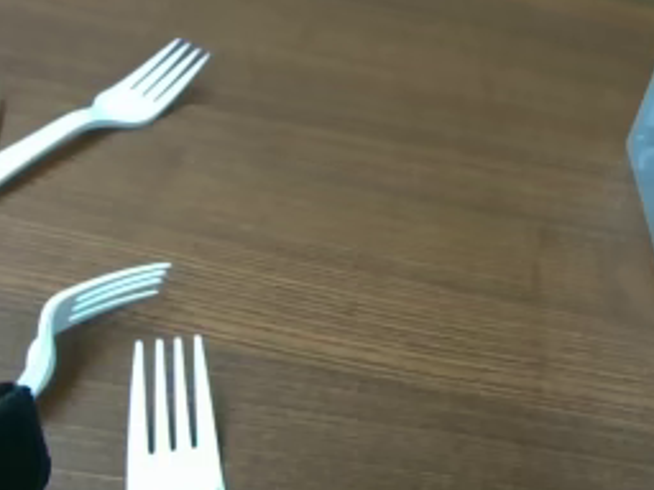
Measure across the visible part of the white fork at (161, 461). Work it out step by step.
Physical size ~ 2.6 cm
Endpoints: (129, 461), (218, 461)
Size in pixels = 218 - 129 = 89 px
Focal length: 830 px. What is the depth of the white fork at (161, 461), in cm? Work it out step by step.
Depth = focal length * physical size / size in pixels = 830 * 2.6 / 89 = 24.2 cm
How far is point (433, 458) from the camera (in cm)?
27.1
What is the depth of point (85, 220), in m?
0.318
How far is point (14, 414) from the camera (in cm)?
9.0
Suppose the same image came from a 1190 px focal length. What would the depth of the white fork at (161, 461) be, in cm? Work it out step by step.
Depth = focal length * physical size / size in pixels = 1190 * 2.6 / 89 = 34.8 cm
